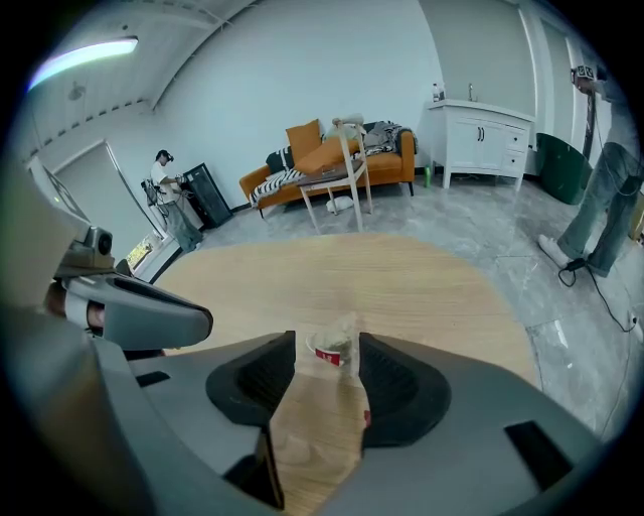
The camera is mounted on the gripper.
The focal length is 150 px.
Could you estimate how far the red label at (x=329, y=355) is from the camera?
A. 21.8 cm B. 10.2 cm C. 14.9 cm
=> B
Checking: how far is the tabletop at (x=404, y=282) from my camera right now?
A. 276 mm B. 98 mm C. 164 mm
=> C
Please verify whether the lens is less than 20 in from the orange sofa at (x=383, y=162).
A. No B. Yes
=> A
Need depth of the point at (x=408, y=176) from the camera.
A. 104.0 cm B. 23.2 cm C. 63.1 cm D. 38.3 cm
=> A
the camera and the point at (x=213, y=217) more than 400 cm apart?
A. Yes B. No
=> B
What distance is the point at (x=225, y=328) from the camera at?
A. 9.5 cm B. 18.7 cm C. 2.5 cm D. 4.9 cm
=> B
